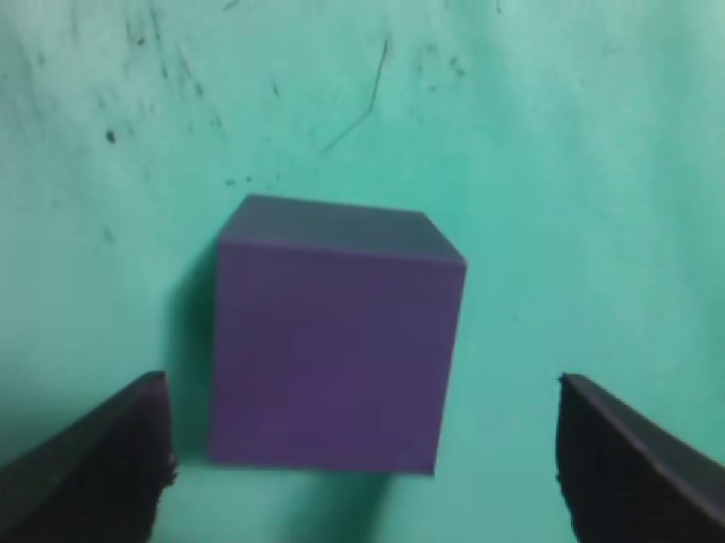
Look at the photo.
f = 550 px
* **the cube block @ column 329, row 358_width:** 2.1in.
